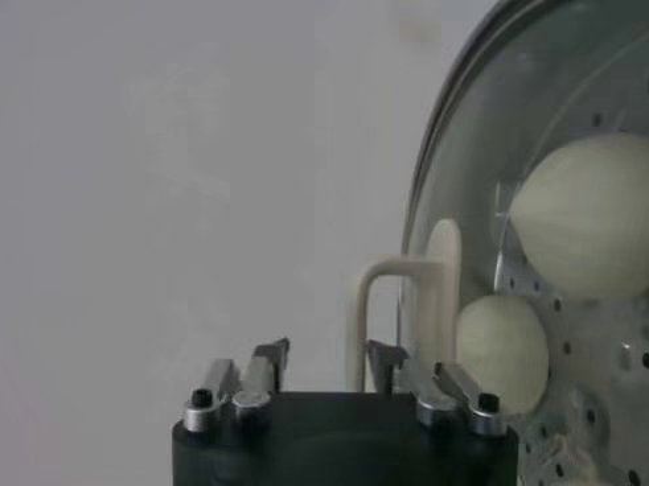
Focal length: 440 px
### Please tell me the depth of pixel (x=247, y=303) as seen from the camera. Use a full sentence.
Pixel (x=247, y=303) lies at roughly 0.534 meters from the camera.

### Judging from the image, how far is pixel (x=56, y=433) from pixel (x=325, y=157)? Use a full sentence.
Measured point to point, pixel (x=56, y=433) and pixel (x=325, y=157) are 0.467 meters apart.

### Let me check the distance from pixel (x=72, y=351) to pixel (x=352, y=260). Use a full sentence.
distance from pixel (x=72, y=351) to pixel (x=352, y=260) is roughly 0.357 meters

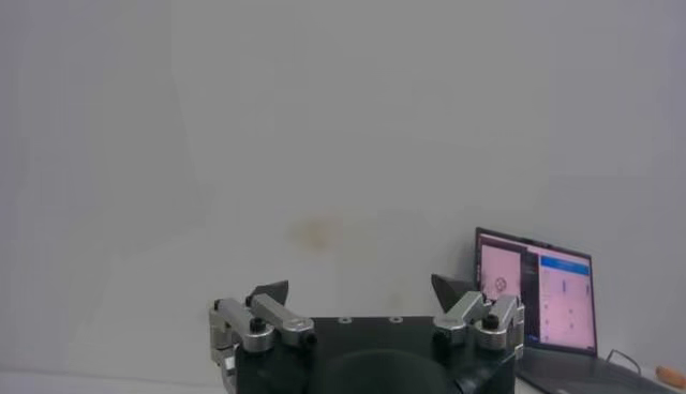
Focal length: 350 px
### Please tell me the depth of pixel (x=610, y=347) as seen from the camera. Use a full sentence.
Pixel (x=610, y=347) lies at roughly 0.963 meters from the camera.

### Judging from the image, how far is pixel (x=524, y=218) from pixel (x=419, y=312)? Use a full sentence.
Measured point to point, pixel (x=524, y=218) and pixel (x=419, y=312) are 0.371 meters apart.

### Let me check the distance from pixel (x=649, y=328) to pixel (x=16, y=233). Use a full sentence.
distance from pixel (x=649, y=328) to pixel (x=16, y=233) is roughly 1.526 meters

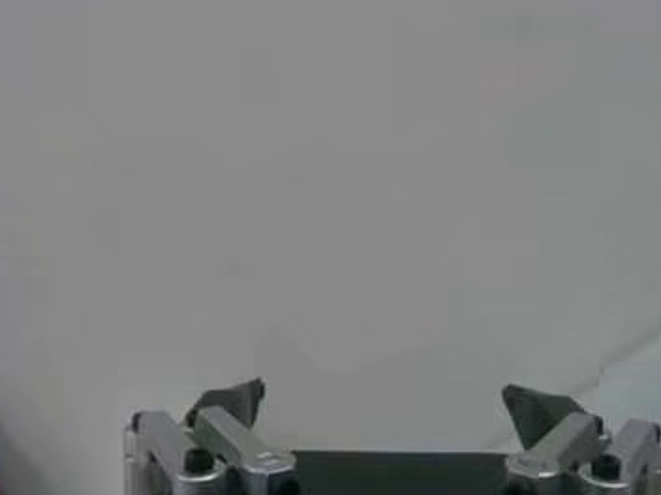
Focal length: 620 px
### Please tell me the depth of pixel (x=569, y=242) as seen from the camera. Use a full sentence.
Pixel (x=569, y=242) lies at roughly 0.645 meters from the camera.

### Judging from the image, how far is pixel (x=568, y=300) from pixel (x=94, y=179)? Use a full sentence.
Measured point to point, pixel (x=568, y=300) and pixel (x=94, y=179) are 0.532 meters apart.

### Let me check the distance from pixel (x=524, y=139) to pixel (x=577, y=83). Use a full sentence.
distance from pixel (x=524, y=139) to pixel (x=577, y=83) is roughly 0.078 meters

